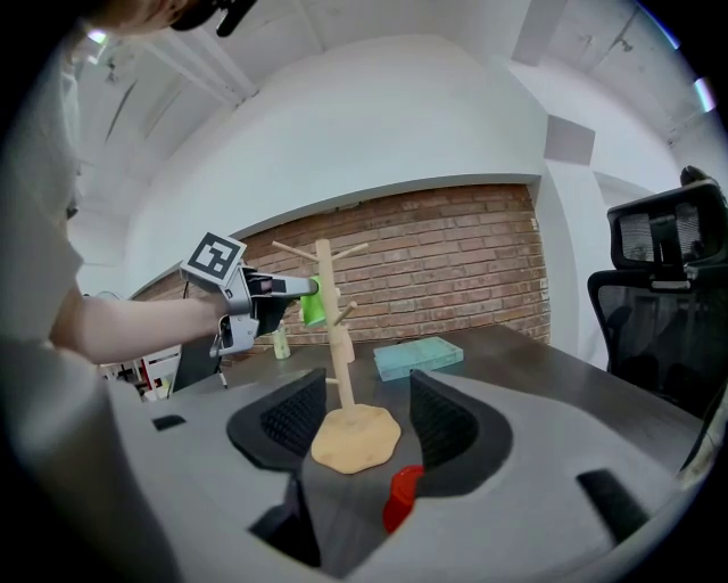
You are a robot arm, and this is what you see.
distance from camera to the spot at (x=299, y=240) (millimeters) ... 888
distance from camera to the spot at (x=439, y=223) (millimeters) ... 744
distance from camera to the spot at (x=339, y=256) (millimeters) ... 264
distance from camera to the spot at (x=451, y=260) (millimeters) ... 736
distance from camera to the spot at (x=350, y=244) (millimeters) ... 830
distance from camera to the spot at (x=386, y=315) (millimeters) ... 796
